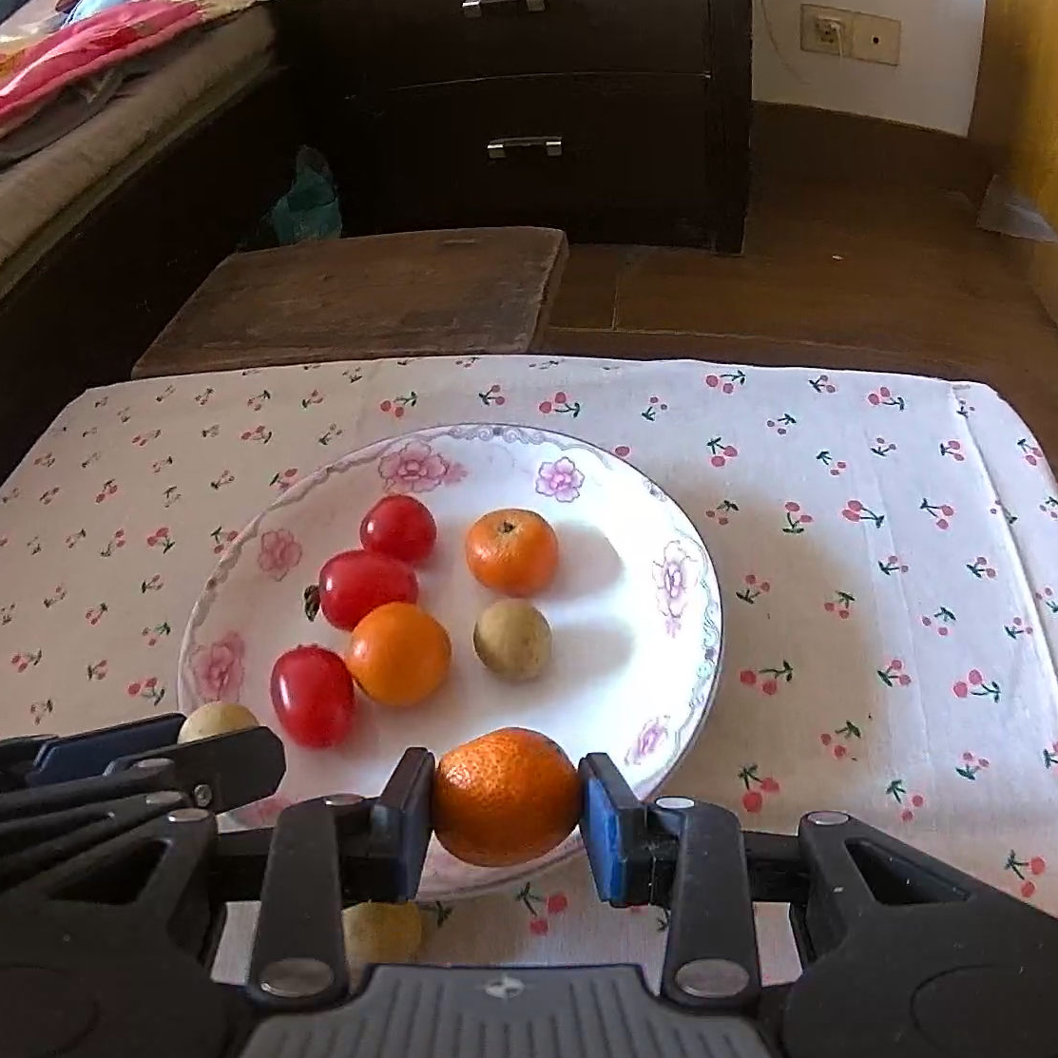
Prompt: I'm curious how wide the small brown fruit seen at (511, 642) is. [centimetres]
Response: 2.6 centimetres

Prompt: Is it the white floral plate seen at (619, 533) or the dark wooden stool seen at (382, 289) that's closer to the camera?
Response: the white floral plate

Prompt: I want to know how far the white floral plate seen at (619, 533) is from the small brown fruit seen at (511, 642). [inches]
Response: 2.4 inches

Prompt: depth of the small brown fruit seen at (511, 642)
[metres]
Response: 0.229 metres

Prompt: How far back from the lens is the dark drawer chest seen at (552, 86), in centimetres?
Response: 67.1 centimetres

